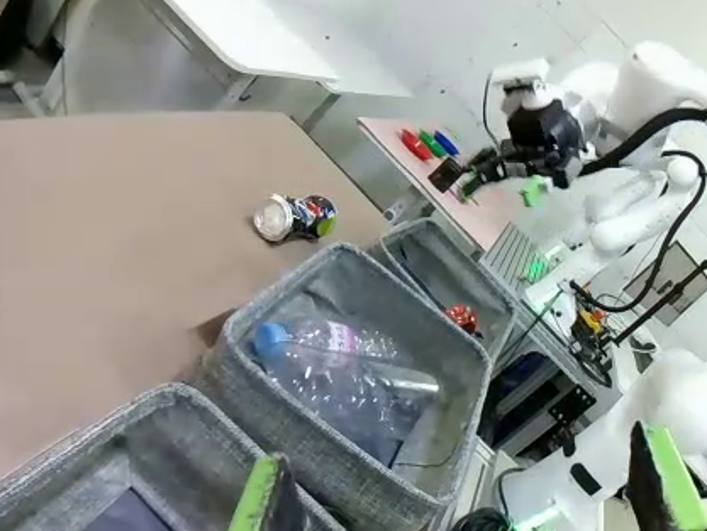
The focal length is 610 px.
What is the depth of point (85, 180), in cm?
53.8
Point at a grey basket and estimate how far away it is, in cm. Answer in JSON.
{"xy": [385, 504], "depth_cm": 43.7}
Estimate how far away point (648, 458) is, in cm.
12.5
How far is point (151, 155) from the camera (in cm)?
66.0
